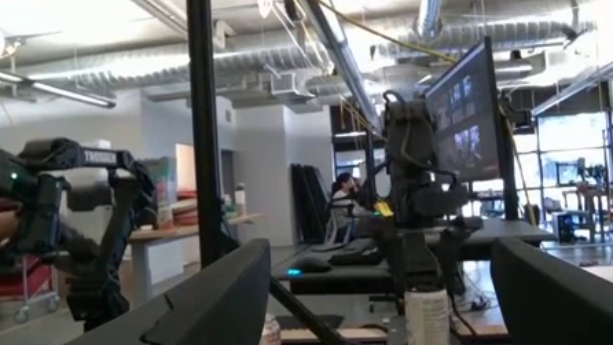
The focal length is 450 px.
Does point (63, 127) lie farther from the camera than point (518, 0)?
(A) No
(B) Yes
B
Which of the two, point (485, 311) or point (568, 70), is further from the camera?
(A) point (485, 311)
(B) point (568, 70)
B
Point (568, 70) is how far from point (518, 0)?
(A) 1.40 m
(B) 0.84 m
A
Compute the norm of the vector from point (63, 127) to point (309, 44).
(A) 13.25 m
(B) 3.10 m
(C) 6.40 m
B
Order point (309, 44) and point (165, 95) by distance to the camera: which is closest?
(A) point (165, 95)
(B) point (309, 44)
B
